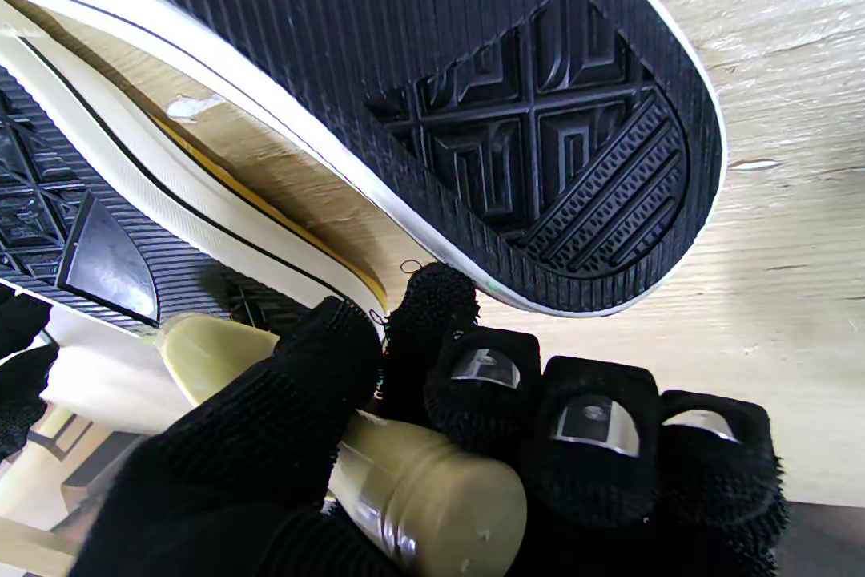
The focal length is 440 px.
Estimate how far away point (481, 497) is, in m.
0.07
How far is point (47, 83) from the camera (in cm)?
13.5
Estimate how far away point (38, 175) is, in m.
0.14
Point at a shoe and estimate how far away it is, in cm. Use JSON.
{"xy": [114, 227], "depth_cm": 15.1}
